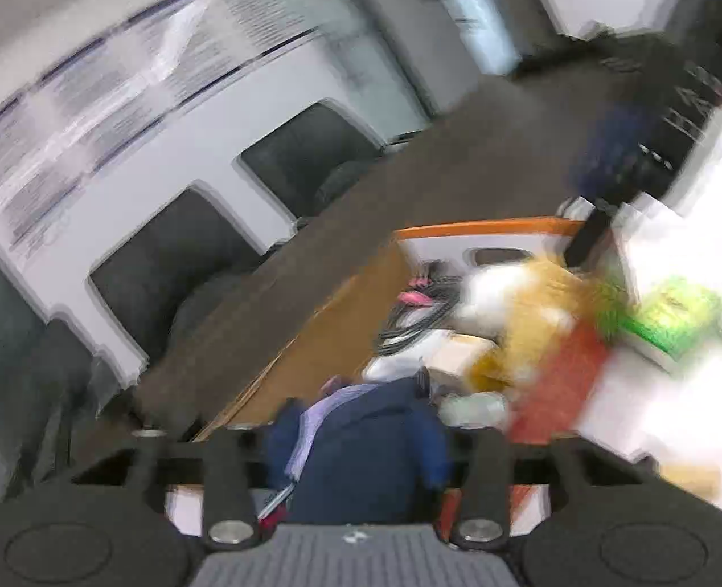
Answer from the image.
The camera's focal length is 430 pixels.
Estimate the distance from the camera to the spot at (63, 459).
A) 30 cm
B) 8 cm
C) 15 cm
A

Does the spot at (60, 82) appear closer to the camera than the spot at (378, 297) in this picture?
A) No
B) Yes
A

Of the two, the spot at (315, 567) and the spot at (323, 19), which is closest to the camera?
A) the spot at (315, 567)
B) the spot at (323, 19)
A

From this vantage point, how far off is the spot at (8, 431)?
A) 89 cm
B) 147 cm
A

